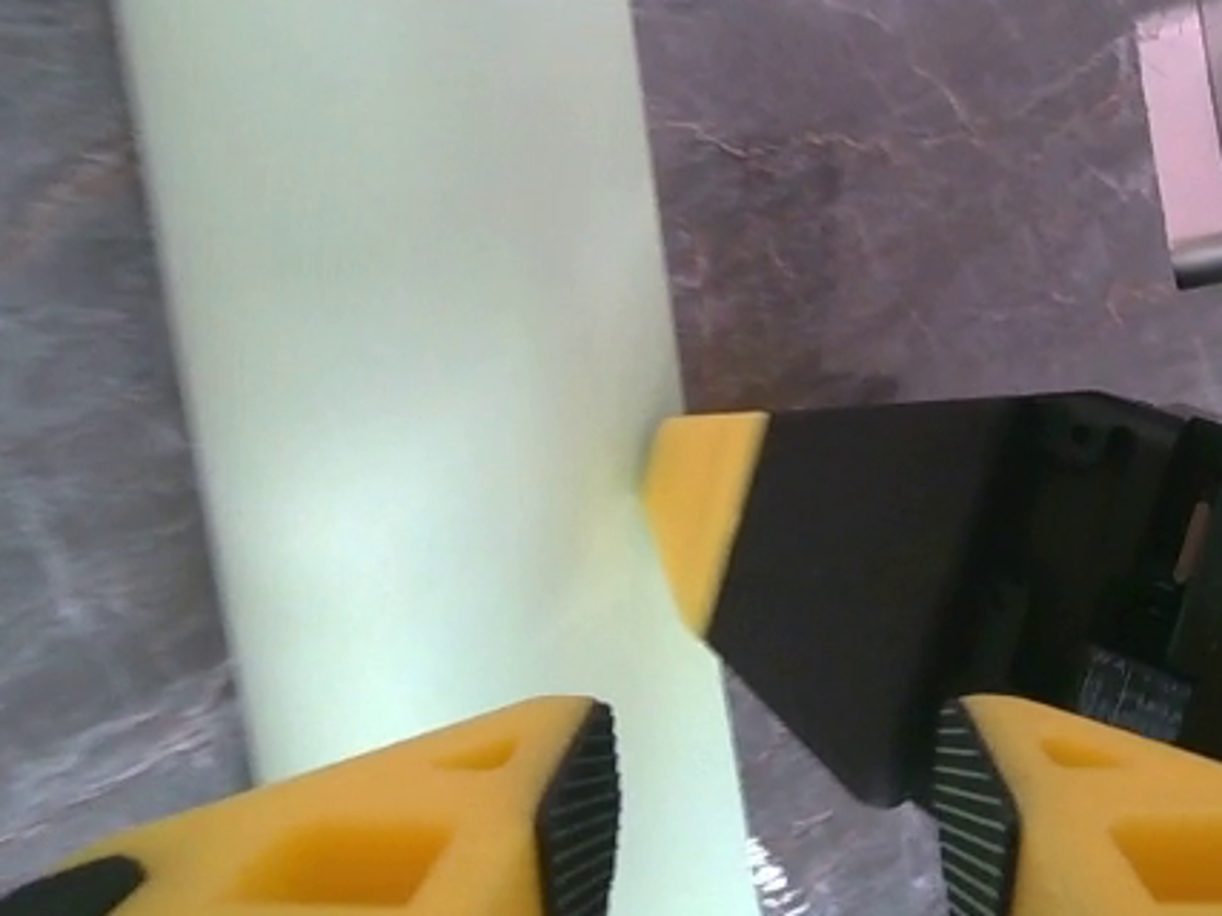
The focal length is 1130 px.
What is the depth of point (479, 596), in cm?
18.0
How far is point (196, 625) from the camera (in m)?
0.162
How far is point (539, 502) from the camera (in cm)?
18.6
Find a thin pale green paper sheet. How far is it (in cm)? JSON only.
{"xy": [384, 84], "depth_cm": 17.0}
